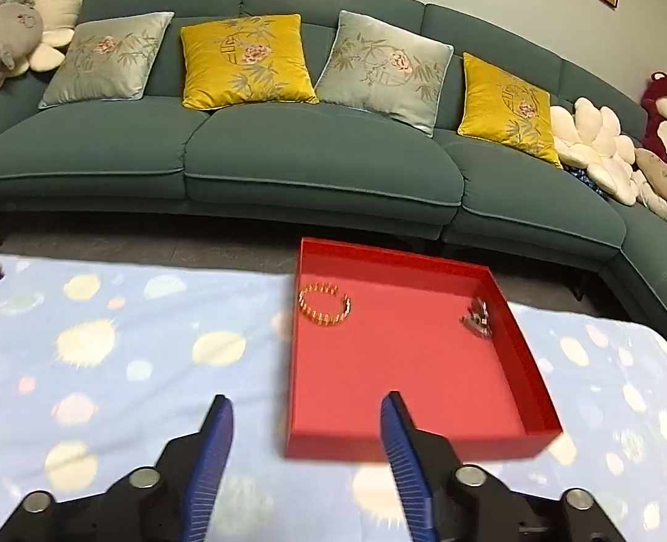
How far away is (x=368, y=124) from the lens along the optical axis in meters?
1.04

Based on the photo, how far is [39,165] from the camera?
0.76 metres

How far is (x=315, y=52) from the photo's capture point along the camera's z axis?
3.935ft

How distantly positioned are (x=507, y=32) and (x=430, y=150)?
91.3cm

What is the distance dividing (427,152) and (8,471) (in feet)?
3.53

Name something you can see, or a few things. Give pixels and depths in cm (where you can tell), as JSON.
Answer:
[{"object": "gold bracelet", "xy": [323, 305]}, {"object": "table", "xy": [121, 365], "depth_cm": 30.0}, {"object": "red tray", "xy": [398, 348], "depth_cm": 38.5}]

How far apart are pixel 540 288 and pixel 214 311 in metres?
1.28

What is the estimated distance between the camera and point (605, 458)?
30.2 centimetres

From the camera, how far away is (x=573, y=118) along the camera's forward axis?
1321mm

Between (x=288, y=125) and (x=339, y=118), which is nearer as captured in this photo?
(x=288, y=125)

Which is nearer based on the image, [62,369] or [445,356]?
[62,369]

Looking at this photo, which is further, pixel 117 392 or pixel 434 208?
pixel 434 208

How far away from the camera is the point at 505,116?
1184mm

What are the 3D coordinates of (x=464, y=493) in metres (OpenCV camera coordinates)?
(0.029, 0.046, 0.068)

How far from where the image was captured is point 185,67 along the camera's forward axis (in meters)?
1.11

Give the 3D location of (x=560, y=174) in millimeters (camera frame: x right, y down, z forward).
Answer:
(787, -352, 1126)

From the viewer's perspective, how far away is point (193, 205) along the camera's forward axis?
36.10 inches

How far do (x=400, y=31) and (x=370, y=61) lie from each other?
196mm
